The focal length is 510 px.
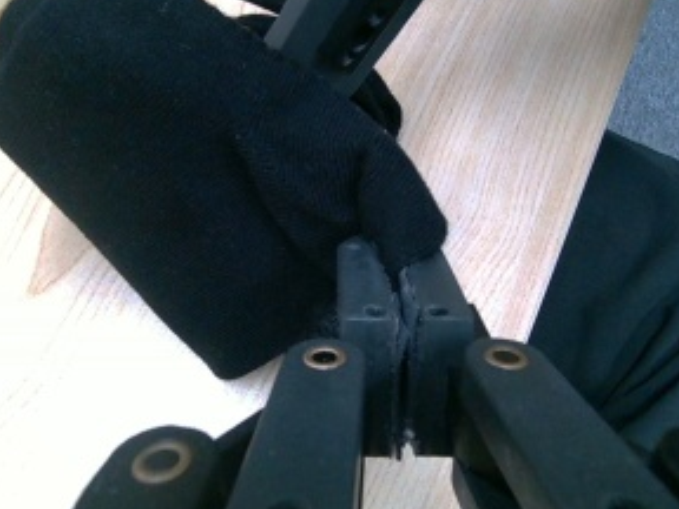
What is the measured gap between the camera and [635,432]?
0.212 m

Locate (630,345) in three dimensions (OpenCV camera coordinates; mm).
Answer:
(127, 39, 224)

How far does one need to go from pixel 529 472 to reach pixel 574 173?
0.129 meters

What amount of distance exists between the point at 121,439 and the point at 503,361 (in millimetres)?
103

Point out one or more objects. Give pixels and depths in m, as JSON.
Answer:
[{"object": "sock", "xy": [189, 189], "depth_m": 0.111}]

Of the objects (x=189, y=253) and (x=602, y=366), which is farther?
(x=602, y=366)

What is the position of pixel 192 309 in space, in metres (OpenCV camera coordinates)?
(-0.036, 0.013, 0.124)

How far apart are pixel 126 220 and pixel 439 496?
0.101m

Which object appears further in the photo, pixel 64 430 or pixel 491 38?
pixel 491 38

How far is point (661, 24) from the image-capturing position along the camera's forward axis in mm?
928

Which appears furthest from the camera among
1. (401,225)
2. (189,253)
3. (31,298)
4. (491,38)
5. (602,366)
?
(602,366)

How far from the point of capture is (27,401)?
0.430 feet

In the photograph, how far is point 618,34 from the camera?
0.180 metres

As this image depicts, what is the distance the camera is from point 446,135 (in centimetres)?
16.2

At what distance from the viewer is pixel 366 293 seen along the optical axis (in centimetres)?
8.5

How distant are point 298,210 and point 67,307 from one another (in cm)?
8.3

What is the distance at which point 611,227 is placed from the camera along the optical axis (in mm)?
231

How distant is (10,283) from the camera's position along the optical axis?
140 mm
